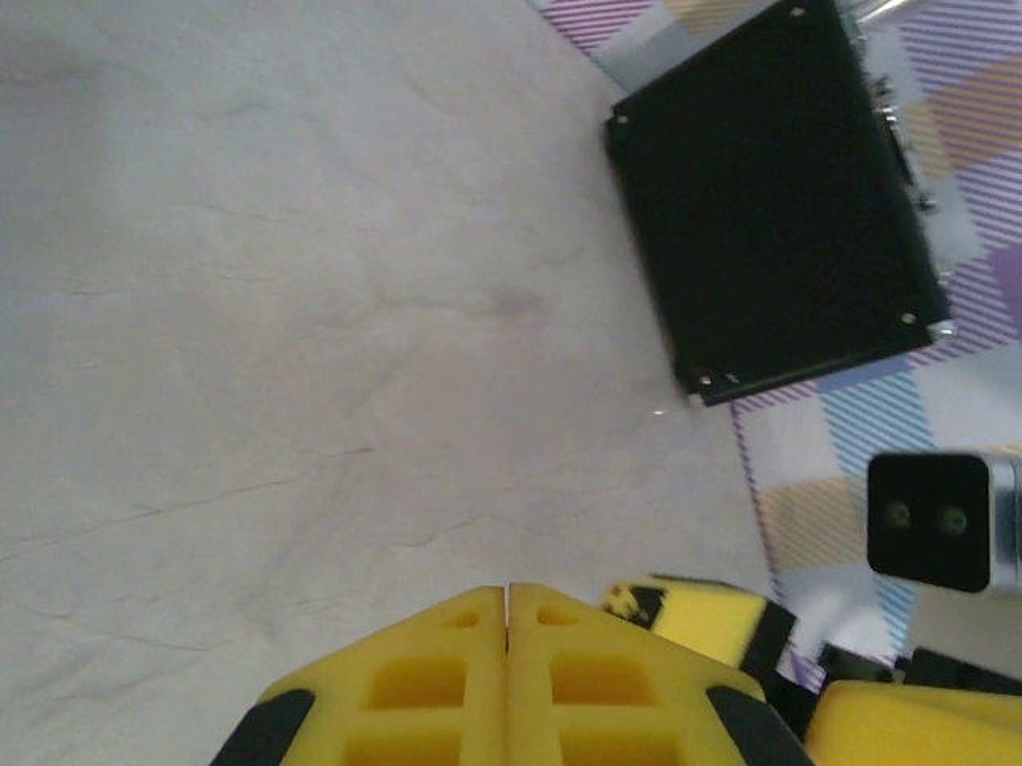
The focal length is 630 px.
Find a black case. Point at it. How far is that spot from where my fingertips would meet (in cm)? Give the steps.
Where the fingertips would meet: pixel (507, 622), depth ≈ 9.3 cm
Black case: pixel (783, 192), depth ≈ 49.8 cm
Ahead = object depth − fingertip depth = 49.8 − 9.3 = 40.5 cm
Right of the fingertips ≈ 22.4 cm
Down from the fingertips ≈ -18.9 cm
Straight-line distance = √(ahead² + right² + down²) = √(40.5² + 22.4² + (-18.9)²) = 50.0 cm
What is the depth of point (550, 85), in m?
0.555
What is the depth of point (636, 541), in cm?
44.5
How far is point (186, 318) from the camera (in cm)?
24.3
